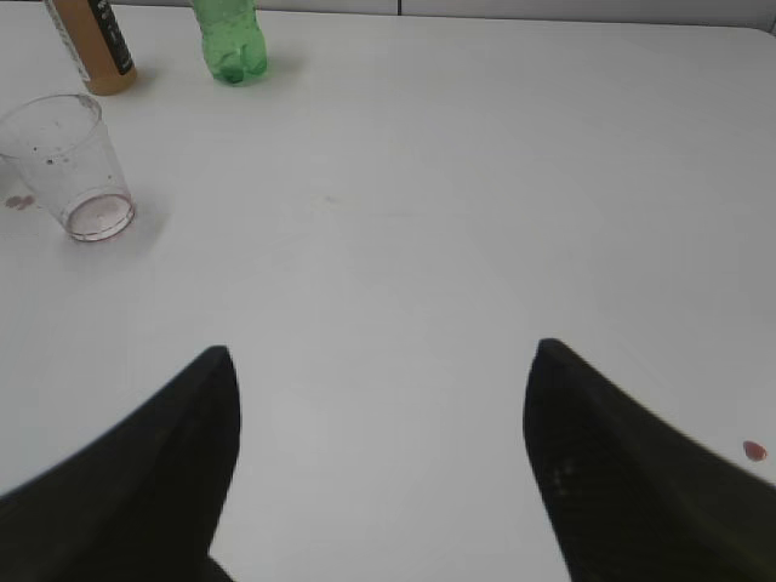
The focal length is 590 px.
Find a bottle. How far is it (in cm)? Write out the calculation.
Location: (87, 27)
Opposite edges: (70, 51), (117, 28)
Apparent size = sqrt((117 - 70)^2 + (51 - 28)^2) = 52 px
True size: about 4.8 cm
Depth = focal length * true size / apparent size = 590 * 4.8 / 52 = 54.5 cm
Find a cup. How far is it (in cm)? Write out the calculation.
Location: (55, 140)
Opposite edges: (39, 98), (87, 241)
Apparent size = sqrt((87 - 39)^2 + (241 - 98)^2) = 151 px
True size: about 10.5 cm
Depth = focal length * true size / apparent size = 590 * 10.5 / 151 = 41.0 cm
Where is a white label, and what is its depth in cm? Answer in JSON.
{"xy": [57, 21], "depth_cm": 53.8}
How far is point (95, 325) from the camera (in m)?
0.410
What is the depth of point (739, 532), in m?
0.062
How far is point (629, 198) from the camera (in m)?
0.468
